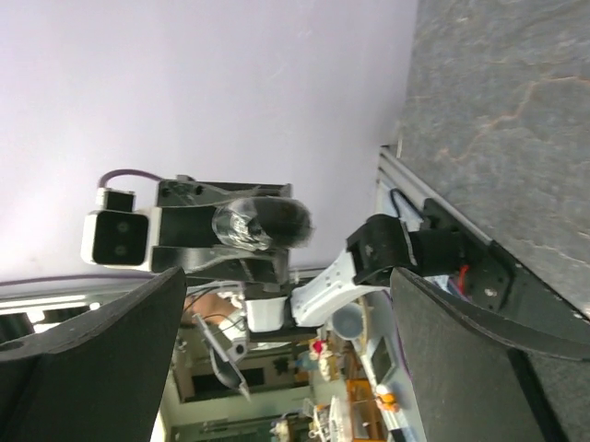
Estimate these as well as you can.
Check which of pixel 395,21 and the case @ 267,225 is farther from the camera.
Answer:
That would be pixel 395,21.
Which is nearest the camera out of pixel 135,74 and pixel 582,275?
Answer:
Going with pixel 582,275.
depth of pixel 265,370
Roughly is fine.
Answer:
That's 4607mm.
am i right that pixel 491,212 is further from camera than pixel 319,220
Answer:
Nope.
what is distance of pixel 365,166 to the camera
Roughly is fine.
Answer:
That's 754mm.
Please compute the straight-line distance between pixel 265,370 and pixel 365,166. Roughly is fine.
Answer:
approx 4384mm
